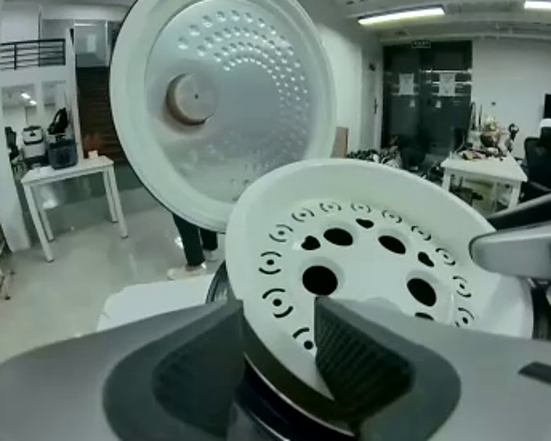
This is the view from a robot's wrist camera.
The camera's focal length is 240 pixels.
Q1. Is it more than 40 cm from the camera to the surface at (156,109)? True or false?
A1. false

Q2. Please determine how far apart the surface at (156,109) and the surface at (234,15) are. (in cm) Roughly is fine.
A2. 12 cm

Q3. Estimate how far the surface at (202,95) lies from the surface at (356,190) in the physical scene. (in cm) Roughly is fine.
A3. 16 cm

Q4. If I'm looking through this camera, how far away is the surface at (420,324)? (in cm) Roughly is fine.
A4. 7 cm

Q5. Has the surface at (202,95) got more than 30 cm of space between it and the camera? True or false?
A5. false

